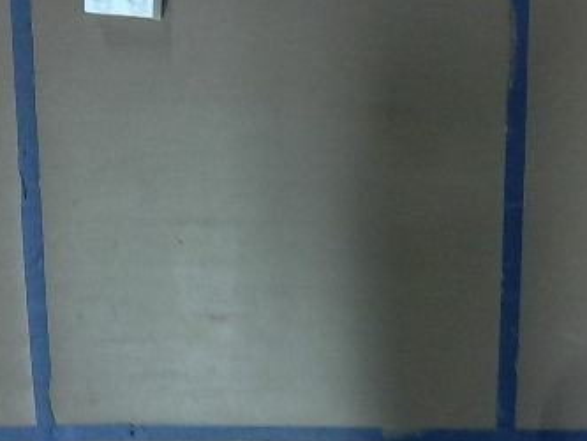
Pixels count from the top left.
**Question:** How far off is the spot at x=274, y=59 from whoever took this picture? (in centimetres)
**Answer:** 40.2

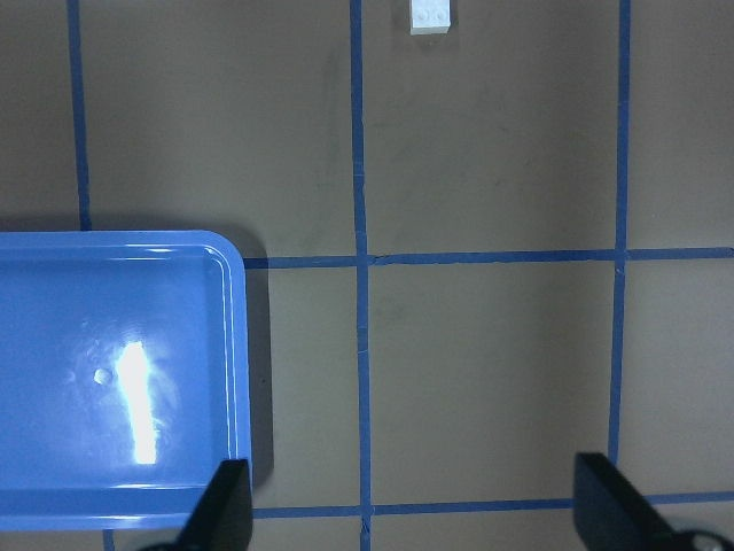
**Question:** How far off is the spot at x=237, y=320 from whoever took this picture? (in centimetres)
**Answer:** 45.8

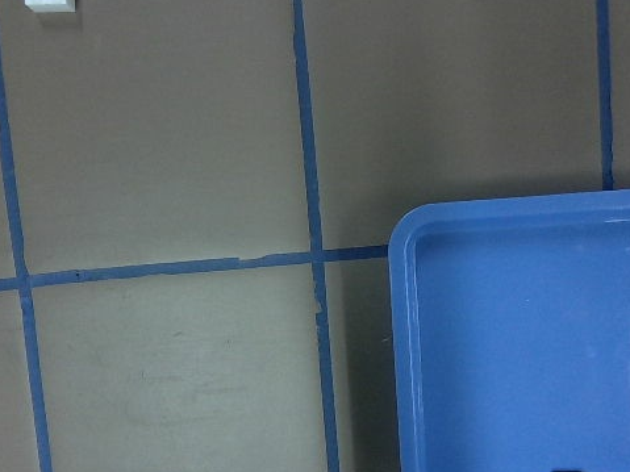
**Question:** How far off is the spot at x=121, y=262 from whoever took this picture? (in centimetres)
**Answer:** 49.8

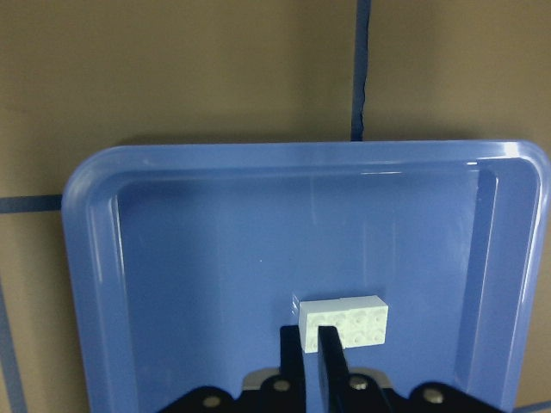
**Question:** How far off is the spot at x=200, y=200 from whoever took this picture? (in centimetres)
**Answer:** 26.7

